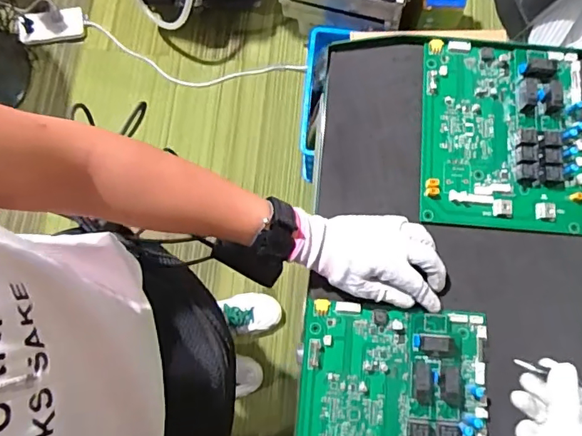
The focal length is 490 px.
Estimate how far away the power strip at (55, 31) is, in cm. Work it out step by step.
Opposite edges: (17, 31), (85, 22)
Real span ≈ 20.7 cm
Apparent span = √((85 - 17)² + (31 - 22)²) = 69 px
Depth = focal length × real span / apparent span = 490 × 20.7 / 69 = 147.0 cm
